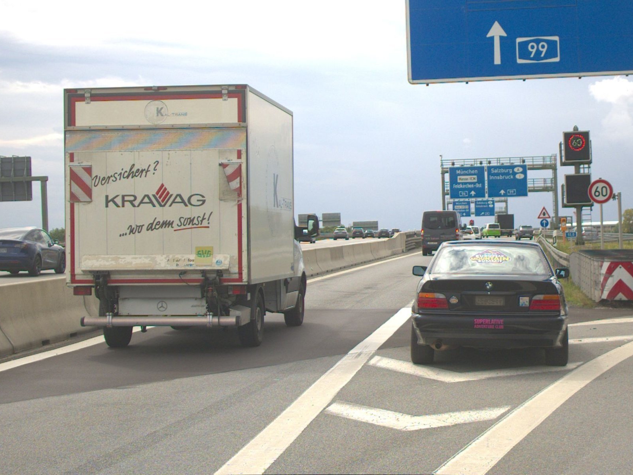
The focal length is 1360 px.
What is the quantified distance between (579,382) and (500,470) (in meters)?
4.86

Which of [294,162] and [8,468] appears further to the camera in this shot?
[294,162]

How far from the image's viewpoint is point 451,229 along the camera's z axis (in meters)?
68.4

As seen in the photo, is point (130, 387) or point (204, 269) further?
point (204, 269)

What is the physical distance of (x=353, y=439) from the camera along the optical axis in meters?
9.76

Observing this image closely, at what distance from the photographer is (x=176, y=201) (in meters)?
15.0

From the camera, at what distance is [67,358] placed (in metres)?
15.6

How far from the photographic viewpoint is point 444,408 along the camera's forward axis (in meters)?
11.3

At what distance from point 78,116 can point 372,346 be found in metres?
4.80

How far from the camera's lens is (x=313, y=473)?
8371 millimetres

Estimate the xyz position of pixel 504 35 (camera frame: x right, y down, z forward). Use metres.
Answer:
(4.68, -4.99, 33.65)

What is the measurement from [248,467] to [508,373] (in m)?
5.85

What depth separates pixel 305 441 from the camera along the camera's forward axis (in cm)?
963

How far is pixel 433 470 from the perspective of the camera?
27.8 ft

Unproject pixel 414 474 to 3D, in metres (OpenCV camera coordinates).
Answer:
(0.60, 1.45, 8.38)

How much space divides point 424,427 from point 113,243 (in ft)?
19.3

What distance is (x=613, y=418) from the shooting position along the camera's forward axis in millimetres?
10688

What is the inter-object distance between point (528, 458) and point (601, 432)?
145 cm

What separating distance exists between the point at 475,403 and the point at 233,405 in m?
2.07

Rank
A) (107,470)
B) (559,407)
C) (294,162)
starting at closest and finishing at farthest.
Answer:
(107,470), (559,407), (294,162)

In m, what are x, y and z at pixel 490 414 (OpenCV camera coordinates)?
(1.41, 1.42, 10.99)

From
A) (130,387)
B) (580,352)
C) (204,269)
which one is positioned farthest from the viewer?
(580,352)

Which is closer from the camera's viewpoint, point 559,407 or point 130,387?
point 559,407
